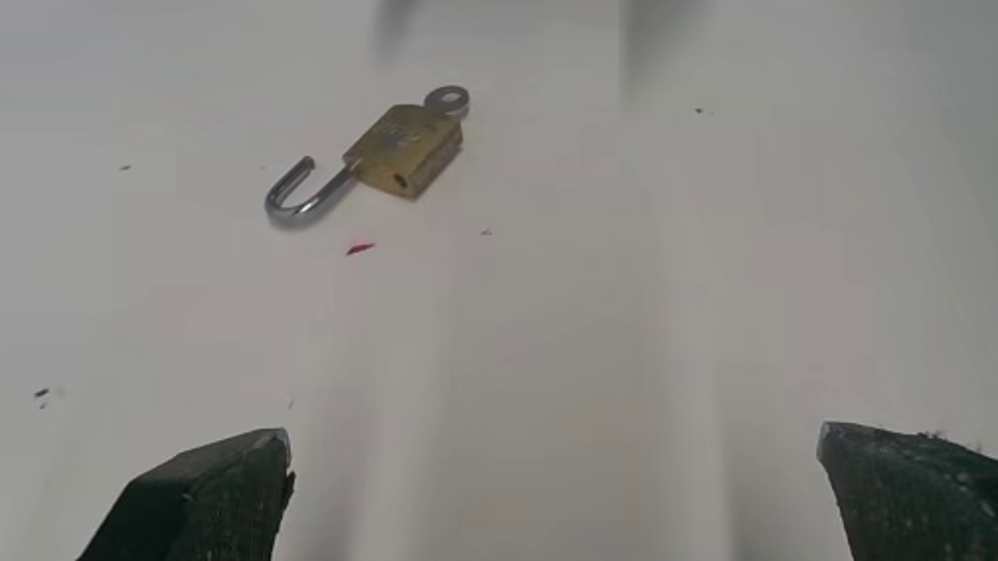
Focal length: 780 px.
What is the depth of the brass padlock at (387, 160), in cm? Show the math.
Real size ≈ 5.3 cm
Opposite edges: (277, 224), (458, 121)
Size in pixels = √((458 − 277)² + (224 − 121)²) = 208 px
Distance = focal length × real size ÷ size in pixels = 780 × 5.3 ÷ 208 = 19.9 cm
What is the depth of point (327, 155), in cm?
20.9
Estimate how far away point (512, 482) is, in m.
0.15
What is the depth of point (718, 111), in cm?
20.0
